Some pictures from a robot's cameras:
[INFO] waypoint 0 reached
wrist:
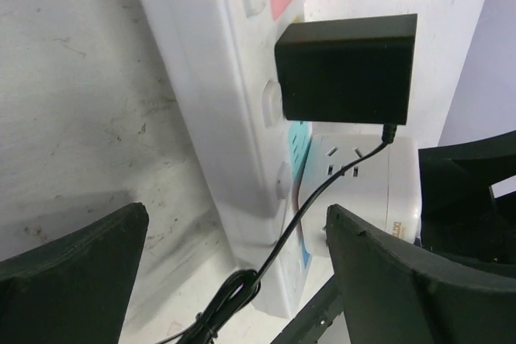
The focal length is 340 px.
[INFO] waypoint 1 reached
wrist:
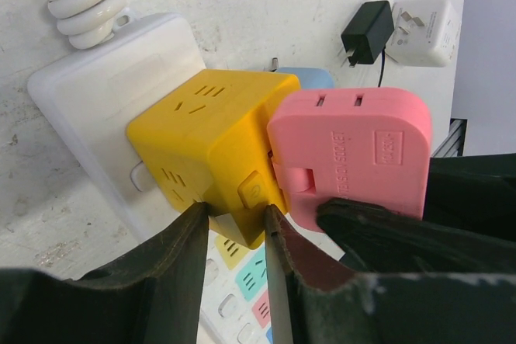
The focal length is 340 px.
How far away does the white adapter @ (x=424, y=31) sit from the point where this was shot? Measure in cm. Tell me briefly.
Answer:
Around 34.1 centimetres.
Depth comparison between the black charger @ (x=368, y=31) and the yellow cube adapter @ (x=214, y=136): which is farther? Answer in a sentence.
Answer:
The black charger is the farther one.
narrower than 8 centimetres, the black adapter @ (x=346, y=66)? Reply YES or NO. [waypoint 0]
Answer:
YES.
